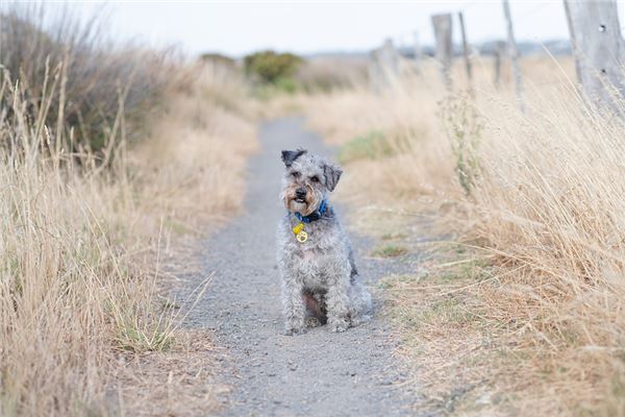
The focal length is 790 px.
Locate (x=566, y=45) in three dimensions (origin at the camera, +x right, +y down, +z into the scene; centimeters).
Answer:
(339, -218, 1055)

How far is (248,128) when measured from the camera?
21.5 m

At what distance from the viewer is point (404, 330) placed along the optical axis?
5.69 meters

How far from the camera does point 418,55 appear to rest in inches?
646

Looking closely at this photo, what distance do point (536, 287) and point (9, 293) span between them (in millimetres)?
3400

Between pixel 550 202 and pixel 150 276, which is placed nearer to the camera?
pixel 550 202

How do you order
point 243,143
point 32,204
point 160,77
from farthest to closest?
point 243,143 → point 160,77 → point 32,204

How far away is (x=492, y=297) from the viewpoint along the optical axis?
5.61m

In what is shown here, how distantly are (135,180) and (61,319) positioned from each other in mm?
5920

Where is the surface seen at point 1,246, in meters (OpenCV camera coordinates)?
(-2.04, 0.25, 5.18)

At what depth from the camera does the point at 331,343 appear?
5.73 metres

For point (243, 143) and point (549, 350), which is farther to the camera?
point (243, 143)

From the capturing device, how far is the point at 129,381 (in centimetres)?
476

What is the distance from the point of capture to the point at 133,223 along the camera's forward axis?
8.09m

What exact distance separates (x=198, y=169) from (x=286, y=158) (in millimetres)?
6153

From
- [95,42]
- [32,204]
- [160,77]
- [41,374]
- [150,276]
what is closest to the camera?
[41,374]

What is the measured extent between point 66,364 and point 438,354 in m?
2.28

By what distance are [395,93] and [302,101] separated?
17636 millimetres

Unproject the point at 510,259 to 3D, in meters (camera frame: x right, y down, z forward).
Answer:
(1.60, 0.41, 6.37)

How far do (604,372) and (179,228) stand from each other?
21.5 ft

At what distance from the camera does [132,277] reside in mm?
6781

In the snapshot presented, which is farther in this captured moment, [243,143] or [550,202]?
[243,143]

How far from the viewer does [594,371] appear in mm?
4031
